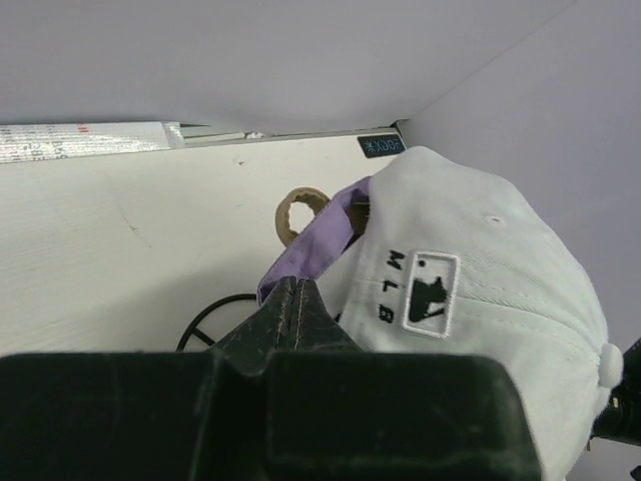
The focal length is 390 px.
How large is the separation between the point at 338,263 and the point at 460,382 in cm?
11.9

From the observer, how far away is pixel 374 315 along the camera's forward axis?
0.14m

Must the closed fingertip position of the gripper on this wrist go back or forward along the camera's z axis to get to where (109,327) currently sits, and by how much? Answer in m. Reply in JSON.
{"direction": "forward", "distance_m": 0.128}

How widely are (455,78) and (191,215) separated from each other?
0.44 meters

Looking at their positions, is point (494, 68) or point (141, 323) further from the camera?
point (494, 68)

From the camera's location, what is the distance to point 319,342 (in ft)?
0.28

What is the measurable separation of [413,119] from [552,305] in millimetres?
578

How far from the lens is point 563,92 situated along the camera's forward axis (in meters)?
0.51

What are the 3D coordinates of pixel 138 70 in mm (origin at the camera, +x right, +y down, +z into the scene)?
(-133, -132, 297)

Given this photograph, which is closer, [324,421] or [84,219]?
[324,421]

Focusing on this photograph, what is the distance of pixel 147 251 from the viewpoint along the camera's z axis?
31.3cm

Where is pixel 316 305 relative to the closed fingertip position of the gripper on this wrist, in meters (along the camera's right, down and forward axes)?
(0.006, 0.001, -0.037)

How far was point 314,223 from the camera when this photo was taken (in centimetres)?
15.2

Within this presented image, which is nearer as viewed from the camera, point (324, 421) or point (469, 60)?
point (324, 421)

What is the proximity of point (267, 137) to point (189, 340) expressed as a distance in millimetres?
257

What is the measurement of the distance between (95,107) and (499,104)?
1.711 feet

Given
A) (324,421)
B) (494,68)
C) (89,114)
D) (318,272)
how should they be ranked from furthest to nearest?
1. (494,68)
2. (89,114)
3. (318,272)
4. (324,421)

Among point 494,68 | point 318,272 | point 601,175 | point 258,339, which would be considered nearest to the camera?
point 258,339

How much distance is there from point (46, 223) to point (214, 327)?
0.474 feet

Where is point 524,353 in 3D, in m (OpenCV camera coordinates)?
(0.073, 0.038, 0.135)

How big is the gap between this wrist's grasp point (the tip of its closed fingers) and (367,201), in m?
0.05

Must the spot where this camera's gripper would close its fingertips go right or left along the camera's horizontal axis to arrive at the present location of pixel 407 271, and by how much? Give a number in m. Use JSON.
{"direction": "right", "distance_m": 0.040}

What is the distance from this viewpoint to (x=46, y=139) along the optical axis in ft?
1.00

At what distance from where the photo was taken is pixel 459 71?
0.55 m

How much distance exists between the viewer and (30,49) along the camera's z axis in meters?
0.24

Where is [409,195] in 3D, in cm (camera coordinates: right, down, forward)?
(3.9, -2.0, 16.0)

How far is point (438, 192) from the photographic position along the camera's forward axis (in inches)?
6.35
